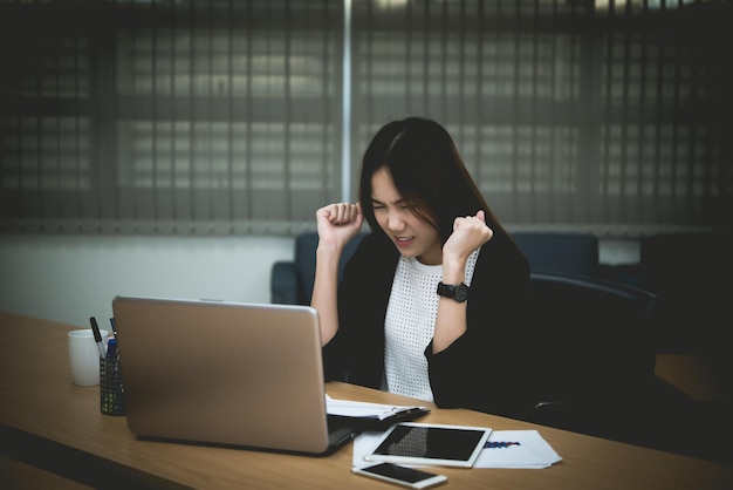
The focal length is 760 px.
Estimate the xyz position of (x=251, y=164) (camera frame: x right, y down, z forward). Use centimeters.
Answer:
(-56, -39, 371)

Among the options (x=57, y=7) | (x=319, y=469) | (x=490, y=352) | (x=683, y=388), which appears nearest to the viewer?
(x=319, y=469)

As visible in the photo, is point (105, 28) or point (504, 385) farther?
point (105, 28)

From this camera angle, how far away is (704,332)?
10.6 feet

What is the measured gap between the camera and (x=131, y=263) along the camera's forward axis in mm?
3775

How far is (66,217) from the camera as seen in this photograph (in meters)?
3.69

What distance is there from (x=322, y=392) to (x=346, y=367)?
0.69 meters

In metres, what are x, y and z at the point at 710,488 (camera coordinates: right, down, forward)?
(0.44, 0.31, 0.98)

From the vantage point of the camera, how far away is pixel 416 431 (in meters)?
1.18

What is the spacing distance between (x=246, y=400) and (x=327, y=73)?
2824 millimetres

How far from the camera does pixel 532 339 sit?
1.66 m

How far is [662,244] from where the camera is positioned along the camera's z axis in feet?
11.6

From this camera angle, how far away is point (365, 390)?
1.44 m

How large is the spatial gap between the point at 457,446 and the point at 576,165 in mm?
2913

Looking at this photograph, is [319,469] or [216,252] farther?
[216,252]

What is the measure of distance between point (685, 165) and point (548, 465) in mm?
3104

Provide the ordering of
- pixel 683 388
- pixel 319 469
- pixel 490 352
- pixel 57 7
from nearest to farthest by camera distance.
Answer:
pixel 319 469 < pixel 490 352 < pixel 683 388 < pixel 57 7

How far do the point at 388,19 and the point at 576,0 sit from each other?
925mm

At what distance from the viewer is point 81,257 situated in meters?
3.77

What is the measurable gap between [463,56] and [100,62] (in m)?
1.74

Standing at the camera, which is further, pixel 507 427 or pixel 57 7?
pixel 57 7

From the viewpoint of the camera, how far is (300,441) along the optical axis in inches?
42.3

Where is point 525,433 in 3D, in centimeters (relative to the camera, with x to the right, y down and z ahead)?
(25, 29, 118)
